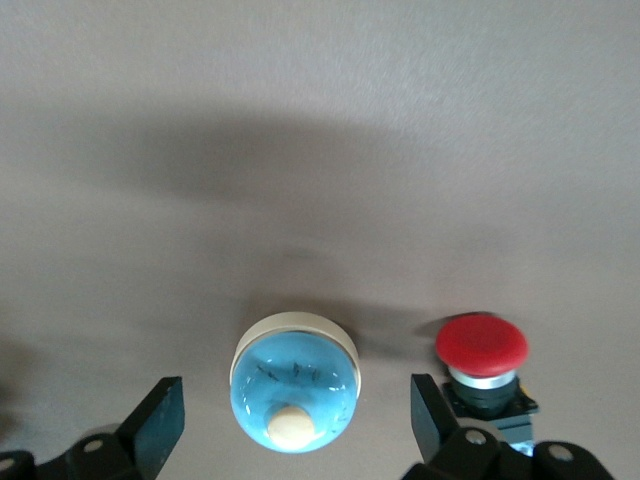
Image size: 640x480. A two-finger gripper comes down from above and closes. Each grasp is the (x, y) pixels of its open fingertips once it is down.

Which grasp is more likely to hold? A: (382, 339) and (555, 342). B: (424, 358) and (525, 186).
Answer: A

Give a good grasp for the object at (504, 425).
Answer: [[423, 381], [538, 354]]

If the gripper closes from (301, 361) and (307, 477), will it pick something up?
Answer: No

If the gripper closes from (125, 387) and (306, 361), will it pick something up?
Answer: No

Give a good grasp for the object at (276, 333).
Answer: [[212, 359], [381, 376]]

